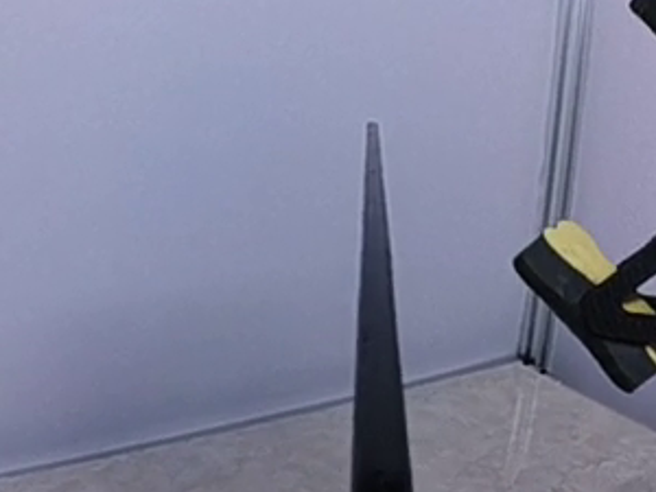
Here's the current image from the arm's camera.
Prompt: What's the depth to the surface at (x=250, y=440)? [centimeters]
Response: 69.7

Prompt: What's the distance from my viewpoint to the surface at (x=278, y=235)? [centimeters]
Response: 73.7

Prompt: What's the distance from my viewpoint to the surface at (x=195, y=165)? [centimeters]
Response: 67.7

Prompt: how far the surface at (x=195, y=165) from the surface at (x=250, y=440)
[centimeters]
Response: 25.6

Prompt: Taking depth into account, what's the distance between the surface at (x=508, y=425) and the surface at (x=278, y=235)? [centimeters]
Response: 29.7

